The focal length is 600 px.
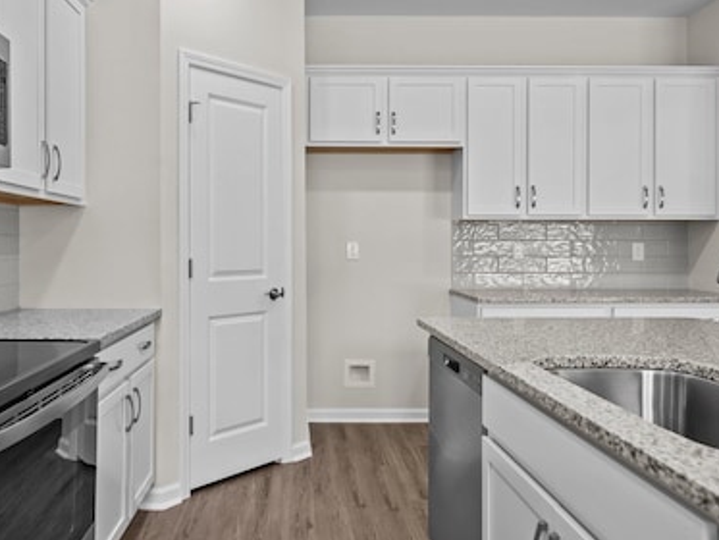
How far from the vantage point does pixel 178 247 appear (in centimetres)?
268

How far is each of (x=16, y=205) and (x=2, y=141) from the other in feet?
2.98

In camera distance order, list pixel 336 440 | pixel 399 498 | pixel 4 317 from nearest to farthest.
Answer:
1. pixel 4 317
2. pixel 399 498
3. pixel 336 440

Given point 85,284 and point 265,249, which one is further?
point 265,249

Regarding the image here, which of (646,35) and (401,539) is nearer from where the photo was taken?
(401,539)

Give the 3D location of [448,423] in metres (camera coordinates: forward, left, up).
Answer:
(2.04, -0.28, -0.50)

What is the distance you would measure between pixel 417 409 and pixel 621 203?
185 cm

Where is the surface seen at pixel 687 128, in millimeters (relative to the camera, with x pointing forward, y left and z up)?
(3905, -2017, 889)

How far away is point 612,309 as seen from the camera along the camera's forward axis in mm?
3552

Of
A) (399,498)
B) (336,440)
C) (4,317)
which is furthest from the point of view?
(336,440)

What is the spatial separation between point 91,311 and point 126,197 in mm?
534

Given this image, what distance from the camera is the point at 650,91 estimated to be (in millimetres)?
3873

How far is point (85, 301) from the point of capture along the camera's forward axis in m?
2.60

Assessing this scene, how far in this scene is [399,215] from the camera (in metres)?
4.05

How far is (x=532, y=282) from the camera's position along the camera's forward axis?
13.6 feet

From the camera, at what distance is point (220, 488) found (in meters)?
2.85

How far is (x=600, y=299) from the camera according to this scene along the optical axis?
11.6 feet

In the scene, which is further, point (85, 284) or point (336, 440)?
point (336, 440)

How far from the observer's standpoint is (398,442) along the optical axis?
12.1 feet

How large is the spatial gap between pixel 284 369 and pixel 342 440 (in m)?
0.75

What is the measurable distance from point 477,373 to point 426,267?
2376 mm

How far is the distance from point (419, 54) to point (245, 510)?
3.01 metres

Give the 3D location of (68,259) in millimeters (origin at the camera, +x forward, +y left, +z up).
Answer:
(2595, 1328, 48)
